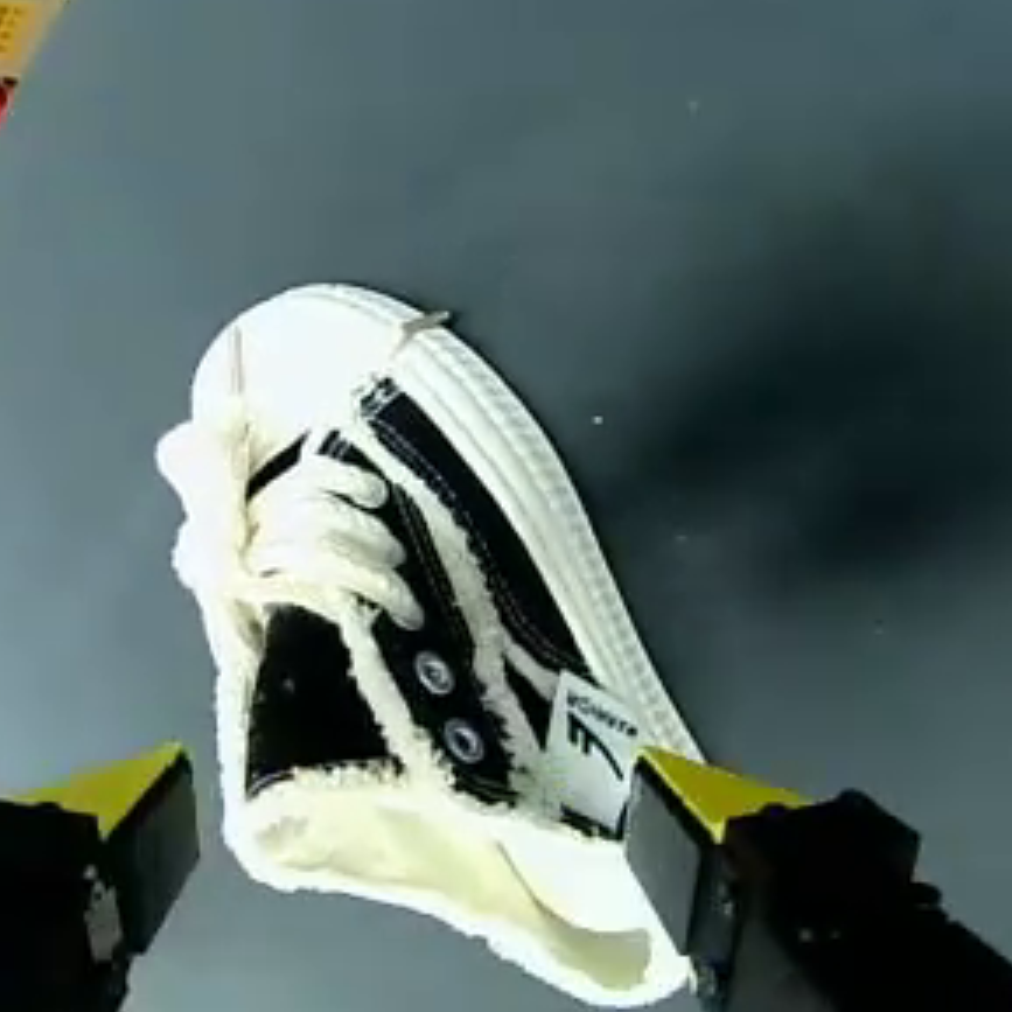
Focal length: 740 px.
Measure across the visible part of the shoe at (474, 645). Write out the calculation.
Physical span: about 12.2 cm
Opposite edges: (214, 693), (628, 617)
Span in the image = sqrt((628 - 214)^2 + (693 - 617)^2) = 421 px
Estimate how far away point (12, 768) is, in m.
0.534
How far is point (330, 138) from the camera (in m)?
0.256
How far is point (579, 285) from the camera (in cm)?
21.3
